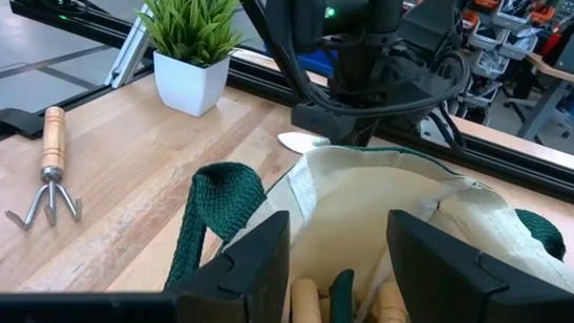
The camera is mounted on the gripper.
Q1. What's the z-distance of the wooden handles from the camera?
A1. about 7.8 inches

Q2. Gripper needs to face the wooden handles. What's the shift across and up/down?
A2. left: 0.5 inches; down: 3.7 inches

